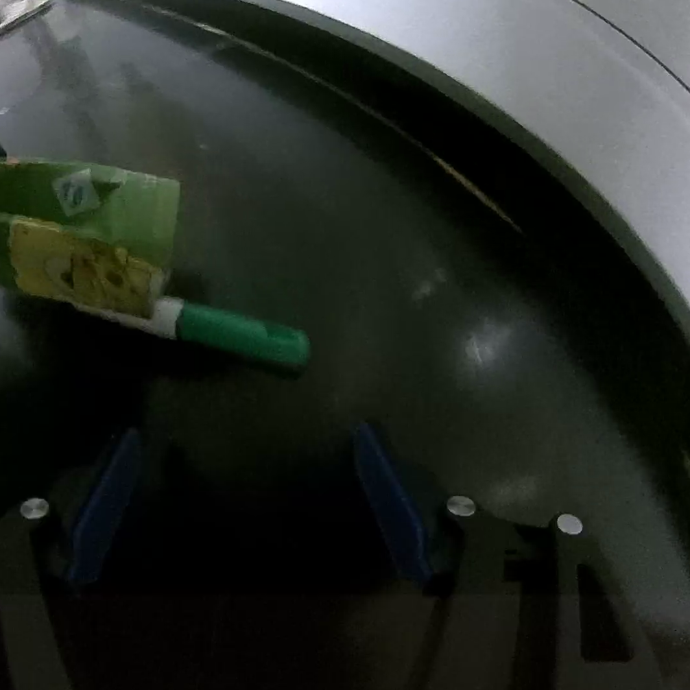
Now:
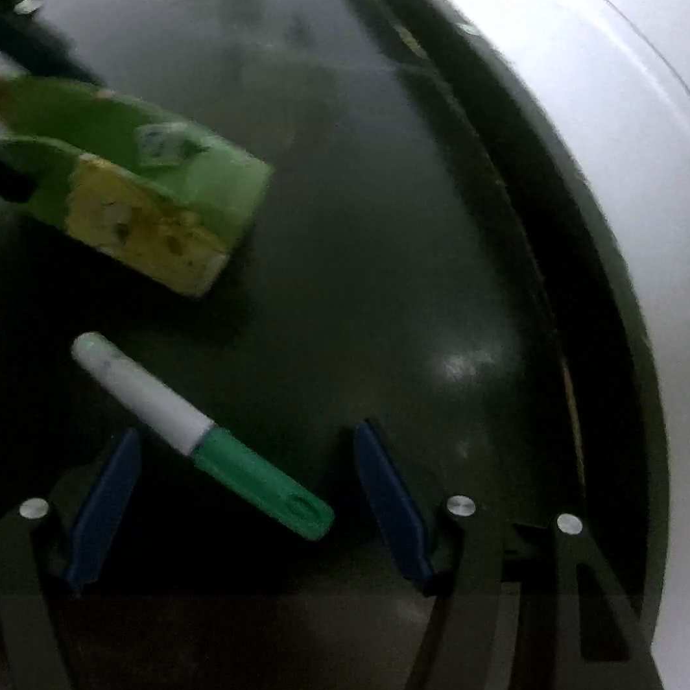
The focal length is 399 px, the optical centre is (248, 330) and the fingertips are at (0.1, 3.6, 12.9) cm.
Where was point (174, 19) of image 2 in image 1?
[30, 117]
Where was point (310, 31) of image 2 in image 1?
[137, 69]
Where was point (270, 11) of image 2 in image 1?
[100, 71]
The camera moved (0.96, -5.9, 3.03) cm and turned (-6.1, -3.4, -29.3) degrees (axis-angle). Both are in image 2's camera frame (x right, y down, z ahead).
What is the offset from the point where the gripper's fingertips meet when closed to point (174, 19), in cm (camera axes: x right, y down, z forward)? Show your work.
In image 1: (30, 117)
Lens distortion: too large to triangulate
Depth by eye ≈ 20.3 cm
Right of the camera ≈ -5.0 cm
Down from the camera ≈ -20.9 cm
Offset = (right, down, depth) − fingertips = (-5.0, -20.9, 20.3) − (0.1, 3.6, 12.9) = (-5.1, -24.5, 7.4) cm
Between the fingers? no
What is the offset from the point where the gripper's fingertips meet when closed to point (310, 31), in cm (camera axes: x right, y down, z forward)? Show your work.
In image 1: (137, 69)
Lens distortion: too large to triangulate
Depth by eye ≈ 20.1 cm
Right of the camera ≈ 4.0 cm
Down from the camera ≈ -19.3 cm
Offset = (right, down, depth) − fingertips = (4.0, -19.3, 20.1) − (0.1, 3.6, 12.9) = (3.9, -22.9, 7.2) cm
Between the fingers? no
